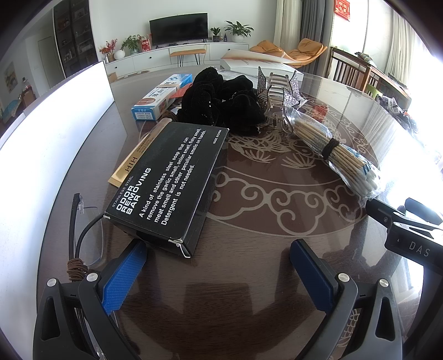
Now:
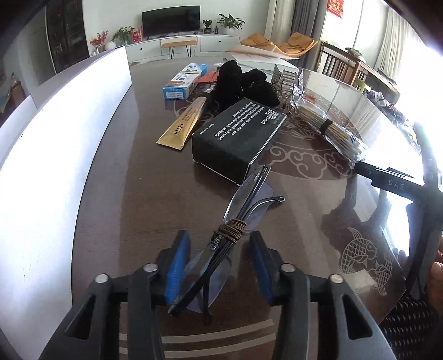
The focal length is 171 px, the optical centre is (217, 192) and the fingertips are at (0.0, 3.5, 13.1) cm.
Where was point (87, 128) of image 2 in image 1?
[49, 162]
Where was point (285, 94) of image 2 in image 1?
[279, 106]
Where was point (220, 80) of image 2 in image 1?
[187, 95]
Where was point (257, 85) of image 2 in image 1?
[236, 96]
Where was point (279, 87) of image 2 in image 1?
[265, 96]
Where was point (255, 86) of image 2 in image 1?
[234, 98]
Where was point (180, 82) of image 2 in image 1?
[150, 100]
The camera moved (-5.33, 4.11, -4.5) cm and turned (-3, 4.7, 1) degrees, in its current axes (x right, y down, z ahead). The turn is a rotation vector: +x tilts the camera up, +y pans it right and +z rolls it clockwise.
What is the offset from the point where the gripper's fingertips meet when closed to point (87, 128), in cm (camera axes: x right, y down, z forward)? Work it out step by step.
Match in image 1: (49, 162)
Lens distortion: too large to triangulate
Estimated depth ≈ 15.0 cm
Right of the camera ≈ -15.6 cm
Down from the camera ≈ -7.7 cm
From the fingertips = (right, down, depth) − fingertips = (-15.6, -7.7, 15.0) − (0.0, 3.5, 13.1) = (-15.6, -11.2, 1.9) cm
Would the fingertips close on that exact spot? no
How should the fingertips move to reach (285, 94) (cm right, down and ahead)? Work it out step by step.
Match in image 1: (279, 106)
Lens distortion: too large to triangulate
Estimated depth ≈ 20.9 cm
Right of the camera ≈ 10.1 cm
Down from the camera ≈ -14.5 cm
From the fingertips = (right, down, depth) − fingertips = (10.1, -14.5, 20.9) − (0.0, 3.5, 13.1) = (10.1, -18.0, 7.8) cm
Would the fingertips close on that exact spot? no
